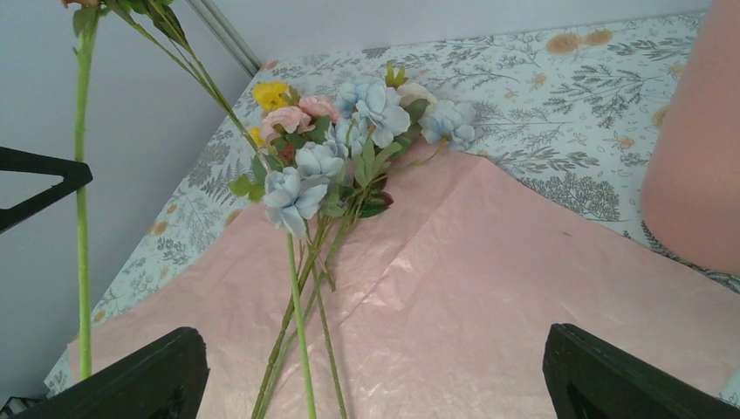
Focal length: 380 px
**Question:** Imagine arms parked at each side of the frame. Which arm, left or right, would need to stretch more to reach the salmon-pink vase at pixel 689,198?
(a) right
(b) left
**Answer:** b

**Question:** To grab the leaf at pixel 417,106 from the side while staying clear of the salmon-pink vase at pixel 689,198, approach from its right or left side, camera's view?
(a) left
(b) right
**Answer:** a

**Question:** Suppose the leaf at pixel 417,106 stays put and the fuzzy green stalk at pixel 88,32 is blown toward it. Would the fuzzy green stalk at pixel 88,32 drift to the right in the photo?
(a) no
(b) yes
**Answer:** b

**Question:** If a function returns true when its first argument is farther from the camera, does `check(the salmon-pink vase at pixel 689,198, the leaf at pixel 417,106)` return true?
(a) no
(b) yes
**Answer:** a

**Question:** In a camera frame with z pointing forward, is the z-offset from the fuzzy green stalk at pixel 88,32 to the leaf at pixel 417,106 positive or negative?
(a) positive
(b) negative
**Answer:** a

